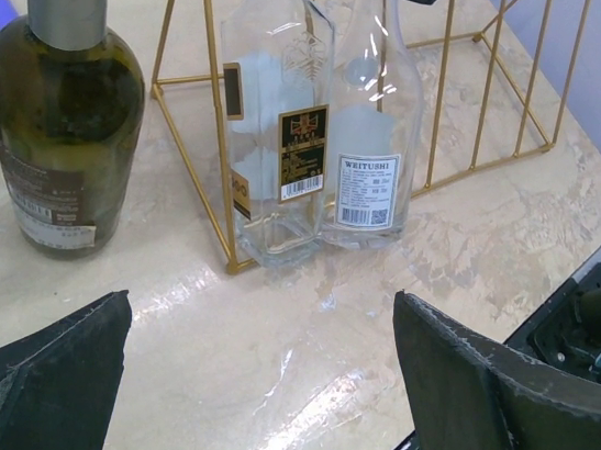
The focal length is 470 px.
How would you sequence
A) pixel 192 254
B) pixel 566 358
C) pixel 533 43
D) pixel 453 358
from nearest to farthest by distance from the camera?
pixel 453 358
pixel 192 254
pixel 566 358
pixel 533 43

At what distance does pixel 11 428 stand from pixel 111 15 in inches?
18.69

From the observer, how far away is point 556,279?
58.9 cm

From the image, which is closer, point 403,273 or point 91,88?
point 91,88

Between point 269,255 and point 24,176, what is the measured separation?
0.657ft

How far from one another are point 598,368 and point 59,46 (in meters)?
0.60

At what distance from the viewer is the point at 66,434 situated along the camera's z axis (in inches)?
3.91

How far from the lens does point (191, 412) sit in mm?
363

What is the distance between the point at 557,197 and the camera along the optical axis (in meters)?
0.65

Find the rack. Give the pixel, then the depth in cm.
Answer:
(221, 142), 35.0 cm

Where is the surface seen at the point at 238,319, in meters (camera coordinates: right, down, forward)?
(-0.053, 0.082, 0.405)

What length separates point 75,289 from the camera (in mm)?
359

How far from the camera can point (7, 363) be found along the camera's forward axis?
86 mm

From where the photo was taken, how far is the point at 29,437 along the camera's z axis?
0.09m

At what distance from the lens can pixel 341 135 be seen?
1.220 feet

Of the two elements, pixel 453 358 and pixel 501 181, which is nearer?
pixel 453 358

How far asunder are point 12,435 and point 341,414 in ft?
1.21

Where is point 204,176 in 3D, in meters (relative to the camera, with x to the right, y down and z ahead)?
(-0.090, -0.046, 0.441)
